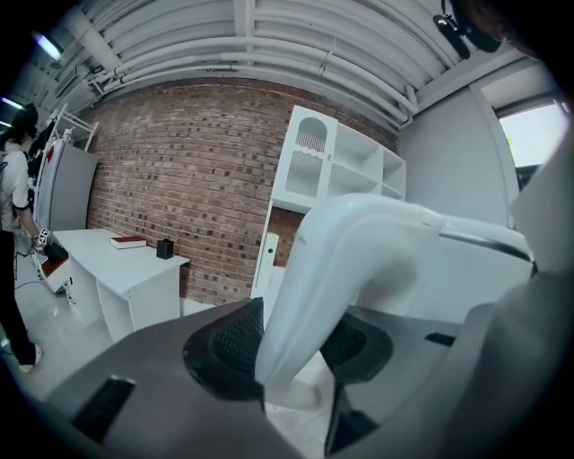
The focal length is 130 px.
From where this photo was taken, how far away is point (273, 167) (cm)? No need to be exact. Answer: roughly 102 centimetres
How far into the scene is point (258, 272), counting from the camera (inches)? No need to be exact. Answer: roughly 28 inches
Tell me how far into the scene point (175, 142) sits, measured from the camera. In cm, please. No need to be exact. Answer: roughly 87 centimetres
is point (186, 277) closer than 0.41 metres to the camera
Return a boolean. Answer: false
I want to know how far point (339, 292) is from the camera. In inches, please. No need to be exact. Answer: roughly 2 inches
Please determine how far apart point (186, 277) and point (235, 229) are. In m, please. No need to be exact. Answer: roughly 0.60 metres
